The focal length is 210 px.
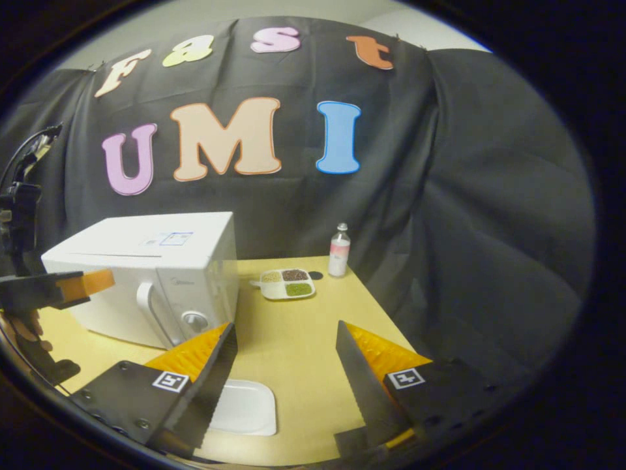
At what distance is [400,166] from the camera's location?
738 mm

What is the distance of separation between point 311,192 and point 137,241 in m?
0.56

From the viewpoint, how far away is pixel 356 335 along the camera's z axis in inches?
4.63

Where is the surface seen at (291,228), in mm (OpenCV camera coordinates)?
(-77, -28, 736)

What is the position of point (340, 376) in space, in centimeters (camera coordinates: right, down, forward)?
(6.4, 29.6, 30.2)

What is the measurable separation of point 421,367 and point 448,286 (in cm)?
78.9

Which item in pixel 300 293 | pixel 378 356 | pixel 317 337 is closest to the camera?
pixel 378 356

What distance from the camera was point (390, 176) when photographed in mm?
740

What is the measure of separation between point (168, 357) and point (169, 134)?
737 mm

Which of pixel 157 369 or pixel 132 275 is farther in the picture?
pixel 132 275

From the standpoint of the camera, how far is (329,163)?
675mm

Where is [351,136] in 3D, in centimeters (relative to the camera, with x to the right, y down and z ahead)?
(14.8, -39.1, 65.3)

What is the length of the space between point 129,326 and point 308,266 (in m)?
0.59

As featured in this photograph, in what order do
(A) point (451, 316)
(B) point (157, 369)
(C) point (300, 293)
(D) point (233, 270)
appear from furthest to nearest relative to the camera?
(A) point (451, 316)
(C) point (300, 293)
(D) point (233, 270)
(B) point (157, 369)

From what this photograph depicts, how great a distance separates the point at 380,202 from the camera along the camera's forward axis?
0.77m

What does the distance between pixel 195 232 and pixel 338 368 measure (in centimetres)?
40.3

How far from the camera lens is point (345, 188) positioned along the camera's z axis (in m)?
0.73

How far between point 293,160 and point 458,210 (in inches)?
24.86

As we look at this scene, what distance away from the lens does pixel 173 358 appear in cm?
7.2

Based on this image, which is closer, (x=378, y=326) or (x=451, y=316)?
(x=378, y=326)

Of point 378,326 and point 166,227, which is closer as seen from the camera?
point 166,227

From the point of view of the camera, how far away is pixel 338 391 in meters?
0.27

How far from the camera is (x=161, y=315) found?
240 mm
